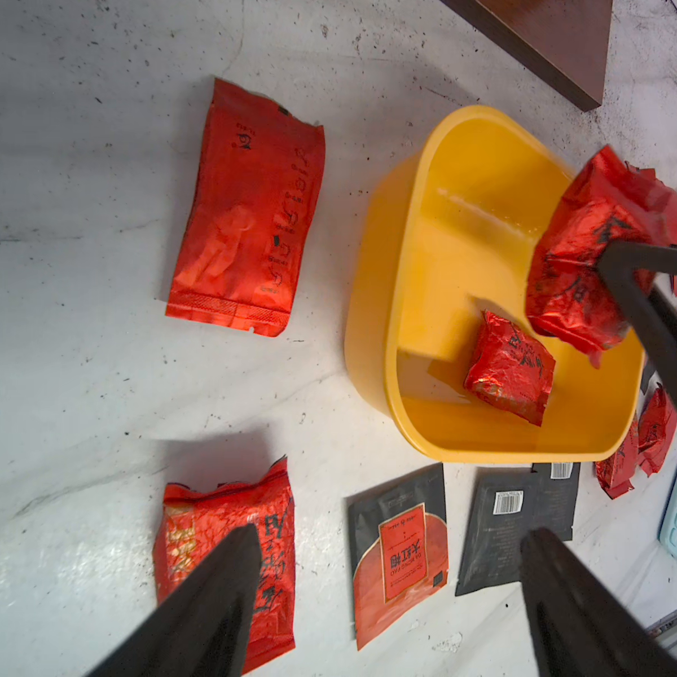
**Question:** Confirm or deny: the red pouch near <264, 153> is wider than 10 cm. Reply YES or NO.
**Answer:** NO

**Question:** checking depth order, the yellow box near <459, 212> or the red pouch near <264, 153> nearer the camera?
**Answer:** the red pouch

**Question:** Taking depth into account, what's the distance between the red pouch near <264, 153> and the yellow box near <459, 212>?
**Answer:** 13.5 cm

